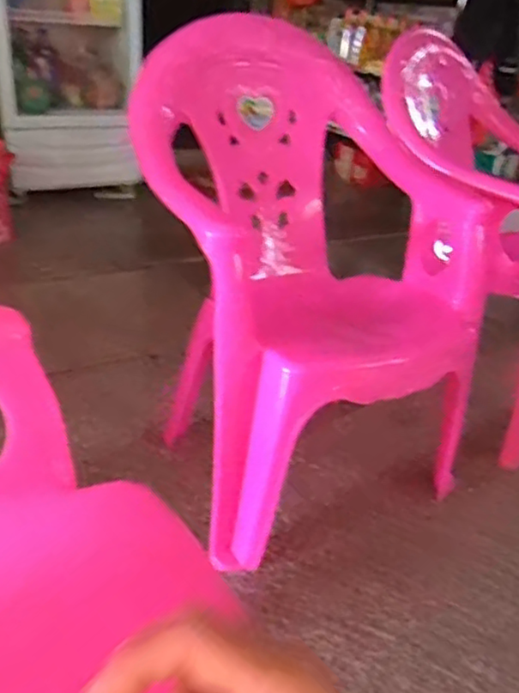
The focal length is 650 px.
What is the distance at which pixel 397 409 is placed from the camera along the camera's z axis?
1.702 metres

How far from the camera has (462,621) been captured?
1134 mm

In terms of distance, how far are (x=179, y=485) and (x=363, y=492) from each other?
0.399 metres

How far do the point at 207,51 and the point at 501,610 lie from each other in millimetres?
1175

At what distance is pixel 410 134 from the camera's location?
4.782 feet

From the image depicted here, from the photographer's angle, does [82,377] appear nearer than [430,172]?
No

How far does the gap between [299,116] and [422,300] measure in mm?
497

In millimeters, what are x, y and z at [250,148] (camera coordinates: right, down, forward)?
(-18, -417, 1382)

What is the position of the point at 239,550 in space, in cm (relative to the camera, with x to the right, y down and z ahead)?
(-3.5, 36.4, 116.6)

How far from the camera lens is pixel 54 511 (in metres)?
0.719

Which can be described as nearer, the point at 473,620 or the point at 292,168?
the point at 473,620

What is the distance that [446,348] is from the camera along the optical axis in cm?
121.5

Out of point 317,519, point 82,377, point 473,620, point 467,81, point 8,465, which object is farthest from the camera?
point 467,81

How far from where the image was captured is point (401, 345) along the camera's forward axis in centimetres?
121.9

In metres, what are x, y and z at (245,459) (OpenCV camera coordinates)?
(-0.023, 0.191, 1.097)

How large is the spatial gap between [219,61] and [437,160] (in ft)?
1.633

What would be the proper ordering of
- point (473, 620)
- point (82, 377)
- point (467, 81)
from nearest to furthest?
point (473, 620) < point (82, 377) < point (467, 81)

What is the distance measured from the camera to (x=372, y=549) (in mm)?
1253

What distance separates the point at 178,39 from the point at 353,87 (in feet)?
1.334

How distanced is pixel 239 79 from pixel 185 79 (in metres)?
0.134

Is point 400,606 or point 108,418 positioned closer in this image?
point 400,606

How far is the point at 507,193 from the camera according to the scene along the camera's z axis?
132.8 centimetres

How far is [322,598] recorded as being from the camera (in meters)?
1.142
